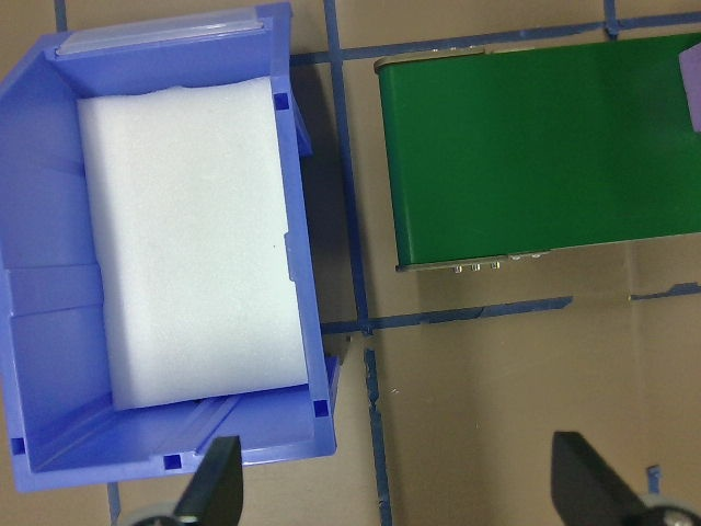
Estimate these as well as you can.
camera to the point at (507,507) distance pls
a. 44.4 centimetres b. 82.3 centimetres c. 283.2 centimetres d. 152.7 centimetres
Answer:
a
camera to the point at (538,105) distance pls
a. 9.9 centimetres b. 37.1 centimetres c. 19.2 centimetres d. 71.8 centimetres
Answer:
b
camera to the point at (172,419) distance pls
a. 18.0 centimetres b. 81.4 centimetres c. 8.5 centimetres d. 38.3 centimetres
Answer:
d
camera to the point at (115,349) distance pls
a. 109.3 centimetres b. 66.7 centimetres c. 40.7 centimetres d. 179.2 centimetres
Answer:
c
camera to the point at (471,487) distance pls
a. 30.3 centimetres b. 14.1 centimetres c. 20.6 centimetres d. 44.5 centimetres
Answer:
d
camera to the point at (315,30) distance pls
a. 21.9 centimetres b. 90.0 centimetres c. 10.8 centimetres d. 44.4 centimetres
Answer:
d
